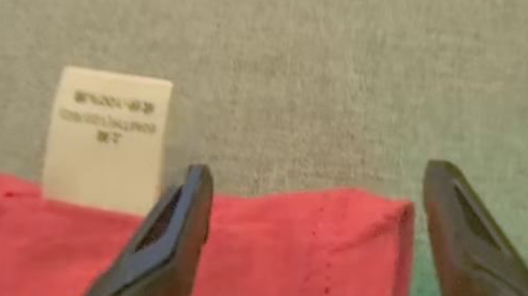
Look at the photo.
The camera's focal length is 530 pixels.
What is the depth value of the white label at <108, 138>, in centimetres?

14.5 centimetres

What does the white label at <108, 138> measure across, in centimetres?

3.2 centimetres

